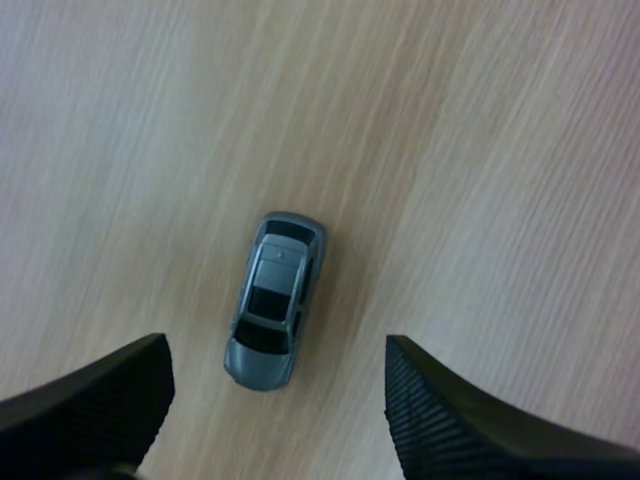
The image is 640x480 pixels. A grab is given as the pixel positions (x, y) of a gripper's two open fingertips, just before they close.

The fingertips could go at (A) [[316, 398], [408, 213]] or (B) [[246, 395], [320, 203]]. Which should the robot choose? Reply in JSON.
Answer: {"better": "B", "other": "misses"}

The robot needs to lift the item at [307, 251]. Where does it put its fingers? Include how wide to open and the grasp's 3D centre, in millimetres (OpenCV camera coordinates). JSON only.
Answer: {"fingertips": [[216, 282], [337, 315]], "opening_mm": 49, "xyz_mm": [-18, 22, 152]}

